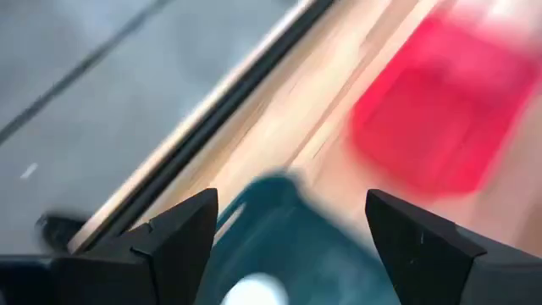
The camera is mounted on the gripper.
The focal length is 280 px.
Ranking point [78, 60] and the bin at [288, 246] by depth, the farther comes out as point [78, 60].
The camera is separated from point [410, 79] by 0.367 m.
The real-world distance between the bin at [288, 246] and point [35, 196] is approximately 1.455 m.
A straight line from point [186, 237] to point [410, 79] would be 0.379 m long.
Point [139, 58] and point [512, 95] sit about 1.674 m from each other.
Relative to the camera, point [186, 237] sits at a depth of 0.075 m.
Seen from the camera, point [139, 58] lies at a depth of 1.547 m.
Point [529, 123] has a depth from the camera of 0.329 m.
